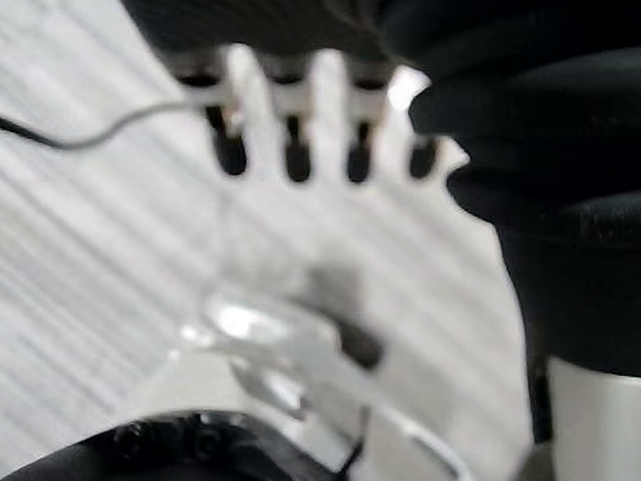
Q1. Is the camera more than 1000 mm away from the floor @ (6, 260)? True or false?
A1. False

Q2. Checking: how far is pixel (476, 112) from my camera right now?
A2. Around 63 mm

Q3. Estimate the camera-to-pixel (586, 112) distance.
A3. Around 52 mm

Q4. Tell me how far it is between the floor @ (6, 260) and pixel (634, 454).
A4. Around 642 mm

